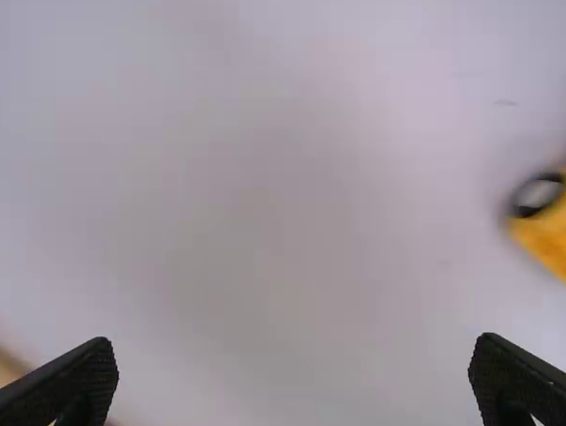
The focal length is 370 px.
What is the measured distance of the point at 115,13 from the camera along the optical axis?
19.1 cm

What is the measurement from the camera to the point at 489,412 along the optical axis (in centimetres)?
8.4

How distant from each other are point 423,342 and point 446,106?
0.457 feet

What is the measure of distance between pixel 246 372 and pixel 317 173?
0.463 feet

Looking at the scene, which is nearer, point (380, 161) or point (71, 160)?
point (380, 161)

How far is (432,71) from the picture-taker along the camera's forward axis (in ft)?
0.59

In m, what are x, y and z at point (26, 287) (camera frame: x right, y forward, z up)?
(-0.169, 0.246, -0.049)

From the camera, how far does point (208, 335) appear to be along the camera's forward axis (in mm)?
241

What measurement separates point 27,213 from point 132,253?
6.9 cm

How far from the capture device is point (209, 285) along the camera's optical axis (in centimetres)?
23.0

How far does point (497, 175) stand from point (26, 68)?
10.17 inches

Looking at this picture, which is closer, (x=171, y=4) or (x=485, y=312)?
(x=171, y=4)

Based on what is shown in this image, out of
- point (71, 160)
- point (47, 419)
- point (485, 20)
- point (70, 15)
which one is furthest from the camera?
point (71, 160)

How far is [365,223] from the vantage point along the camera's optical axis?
20.7 cm

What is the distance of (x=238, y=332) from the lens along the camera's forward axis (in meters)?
0.24

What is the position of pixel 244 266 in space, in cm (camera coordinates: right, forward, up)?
(-2.3, 22.3, -3.2)

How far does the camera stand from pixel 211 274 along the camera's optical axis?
22.7 cm

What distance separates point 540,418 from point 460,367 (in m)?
0.18

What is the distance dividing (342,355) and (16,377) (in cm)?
23.7

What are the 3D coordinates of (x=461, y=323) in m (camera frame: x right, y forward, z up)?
(0.107, 0.217, -0.066)

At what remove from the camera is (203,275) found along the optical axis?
0.23 m

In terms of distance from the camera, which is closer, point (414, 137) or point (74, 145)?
point (414, 137)

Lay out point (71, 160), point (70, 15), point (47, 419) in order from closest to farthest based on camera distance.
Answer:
point (47, 419) < point (70, 15) < point (71, 160)
